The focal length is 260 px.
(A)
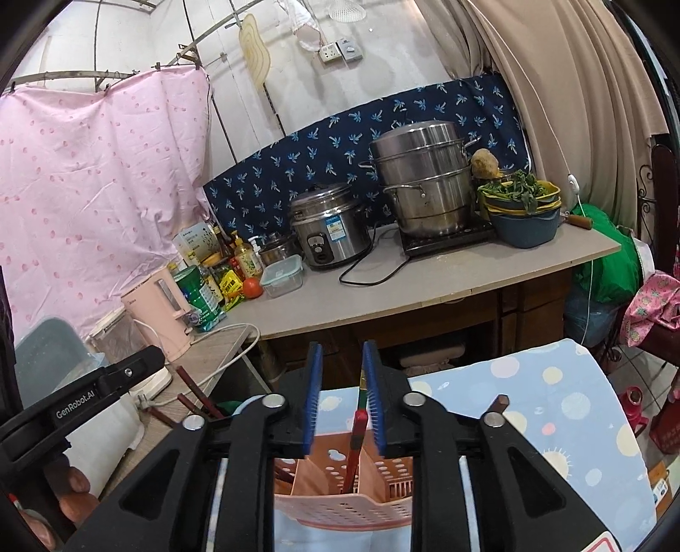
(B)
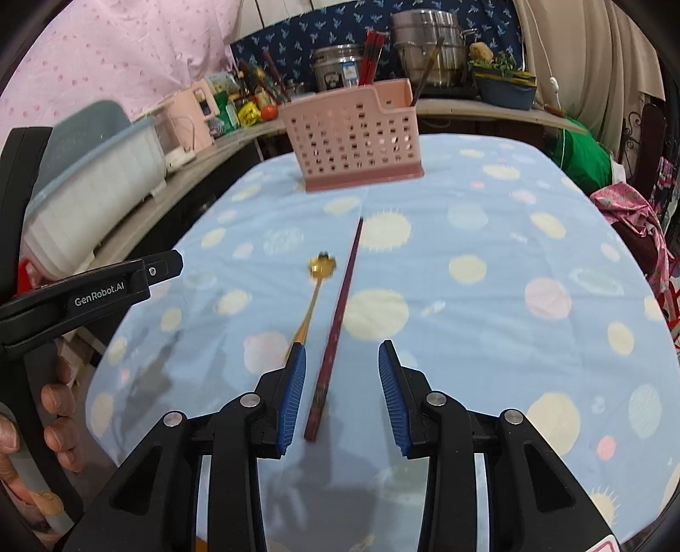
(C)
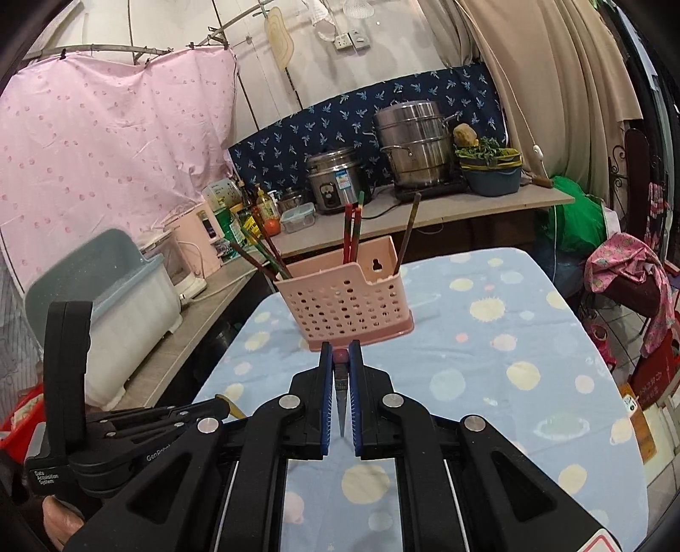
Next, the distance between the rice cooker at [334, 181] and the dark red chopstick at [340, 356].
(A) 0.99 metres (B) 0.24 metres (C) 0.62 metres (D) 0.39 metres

A

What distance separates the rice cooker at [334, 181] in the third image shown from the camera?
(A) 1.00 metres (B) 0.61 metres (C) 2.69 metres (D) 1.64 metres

A

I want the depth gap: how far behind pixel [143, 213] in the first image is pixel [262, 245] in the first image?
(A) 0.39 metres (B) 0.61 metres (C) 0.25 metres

A

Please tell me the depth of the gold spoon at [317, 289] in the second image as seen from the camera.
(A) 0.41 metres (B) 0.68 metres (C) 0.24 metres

C

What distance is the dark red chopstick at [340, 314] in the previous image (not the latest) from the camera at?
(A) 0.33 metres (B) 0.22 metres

B

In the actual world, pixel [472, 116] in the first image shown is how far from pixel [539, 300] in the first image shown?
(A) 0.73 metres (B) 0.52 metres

A

